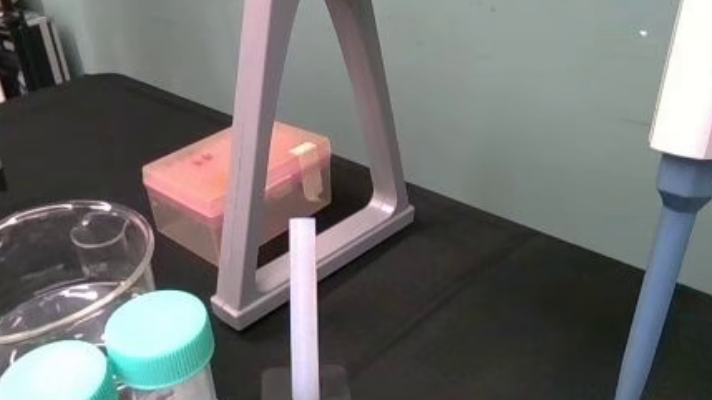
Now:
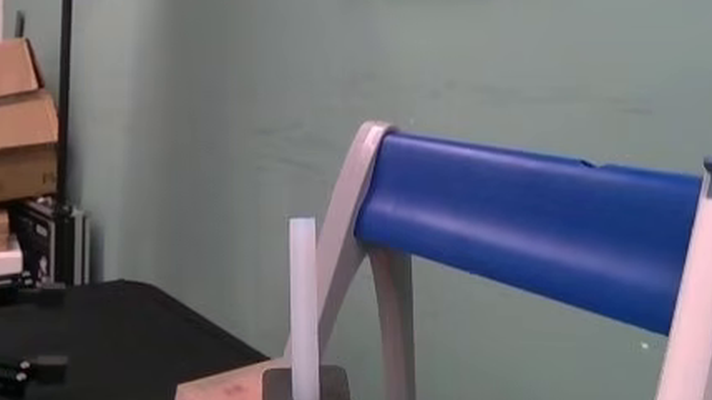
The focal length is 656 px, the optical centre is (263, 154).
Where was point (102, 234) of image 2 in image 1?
[72, 37]
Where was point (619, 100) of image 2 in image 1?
out of view
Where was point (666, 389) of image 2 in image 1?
[681, 48]
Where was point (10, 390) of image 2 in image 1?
out of view
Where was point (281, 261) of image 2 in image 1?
hidden
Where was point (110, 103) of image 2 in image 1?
out of view
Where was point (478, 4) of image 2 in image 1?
out of view
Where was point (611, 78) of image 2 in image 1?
out of view
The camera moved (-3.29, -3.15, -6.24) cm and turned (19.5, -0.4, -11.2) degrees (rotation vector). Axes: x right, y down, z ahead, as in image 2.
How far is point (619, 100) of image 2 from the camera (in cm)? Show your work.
Same point in image 1: out of view, so can't triangulate
Depth by eye ~ 65.6 cm
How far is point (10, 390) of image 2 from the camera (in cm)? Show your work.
Same point in image 1: out of view, so can't triangulate
Depth by eye ~ 41.0 cm
